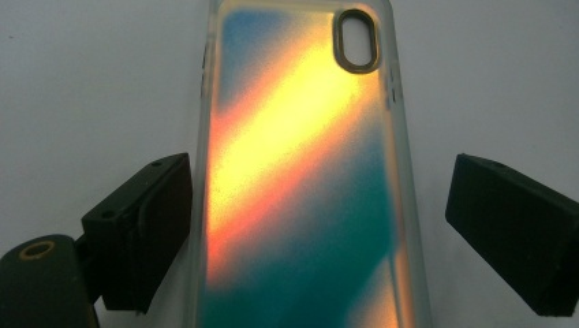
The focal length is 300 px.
Please tell me the depth of the phone case seen at (x=301, y=185) as seen from the camera. No need to be exact.
Answer:
106 mm from the camera.
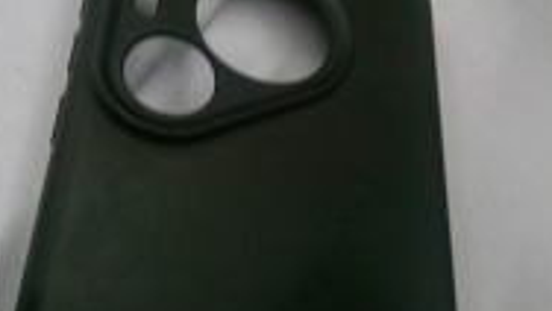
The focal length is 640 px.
Please tell me the depth of the case seen at (x=251, y=274) as seen from the camera. No need to be exact.
Answer:
107 mm from the camera.
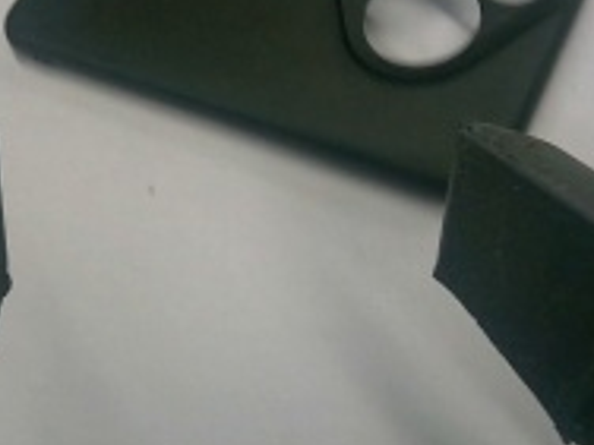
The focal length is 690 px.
Please tell me the depth of the spot at pixel (x=77, y=108) as seen from the camera. No need to be exact.
Answer:
207 mm from the camera.
